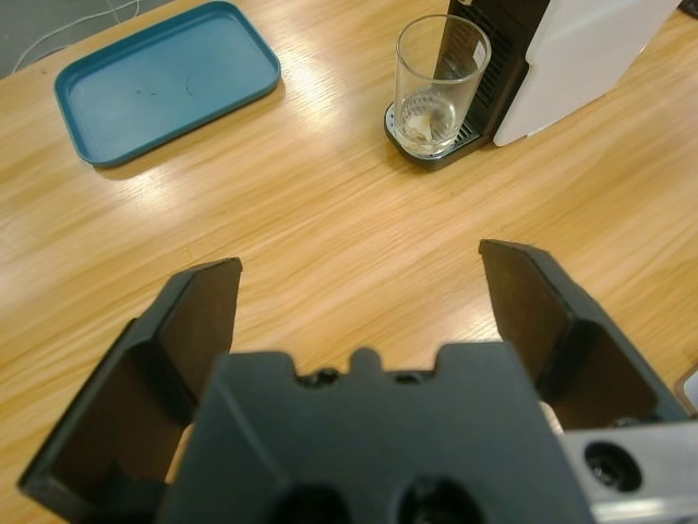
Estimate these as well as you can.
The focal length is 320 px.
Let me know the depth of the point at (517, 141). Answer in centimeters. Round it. Around 35 cm.
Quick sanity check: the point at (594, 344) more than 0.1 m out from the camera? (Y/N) N.
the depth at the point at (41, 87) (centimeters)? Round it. Around 37 cm.
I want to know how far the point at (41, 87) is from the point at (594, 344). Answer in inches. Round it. Around 23 in.
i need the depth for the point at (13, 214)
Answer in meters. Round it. Around 0.32 m.
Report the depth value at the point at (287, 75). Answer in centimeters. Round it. Around 38 cm.
